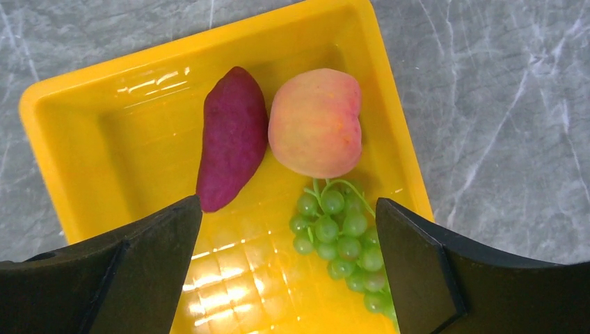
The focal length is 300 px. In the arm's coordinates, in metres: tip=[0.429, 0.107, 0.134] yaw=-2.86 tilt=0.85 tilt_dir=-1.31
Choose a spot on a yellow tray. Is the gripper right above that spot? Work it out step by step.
Yellow tray: at (111, 116)
Going straight down, the gripper lands at: (292, 183)
Error right in the picture ≈ -0.154 m
Error up in the picture ≈ 0.058 m
Picture right, in the arm's axes = (cos(yaw), sin(yaw)) = (cos(-2.86), sin(-2.86)) = (-0.961, -0.278)
Picture up, in the arm's axes = (-sin(yaw), cos(yaw)) = (0.278, -0.961)
Move = error right × picture right + error up × picture up = -0.154 × (-0.961, -0.278) + 0.058 × (0.278, -0.961) = (0.164, -0.013) m
New position = tip + move = (0.429, 0.107) + (0.164, -0.013) = (0.593, 0.094) m
Distance to move = √(0.164² + (-0.013)²) = 0.165 m
Lined up (within 0.02 m)? 0.165 ≥ 0.02, so no
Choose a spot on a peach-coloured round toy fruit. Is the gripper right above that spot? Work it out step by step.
Peach-coloured round toy fruit: at (314, 126)
Going straight down, the gripper lands at: (292, 183)
Error right in the picture ≈ 0.015 m
Error up in the picture ≈ 0.042 m
Picture right, in the arm's axes = (cos(yaw), sin(yaw)) = (cos(-2.86), sin(-2.86)) = (-0.961, -0.278)
Picture up, in the arm's axes = (-sin(yaw), cos(yaw)) = (0.278, -0.961)
Move = error right × picture right + error up × picture up = 0.015 × (-0.961, -0.278) + 0.042 × (0.278, -0.961) = (-0.003, -0.045) m
New position = tip + move = (0.429, 0.107) + (-0.003, -0.045) = (0.426, 0.062) m
Distance to move = √((-0.003)² + (-0.045)²) = 0.045 m
Lined up (within 0.02 m)? 0.045 ≥ 0.02, so no
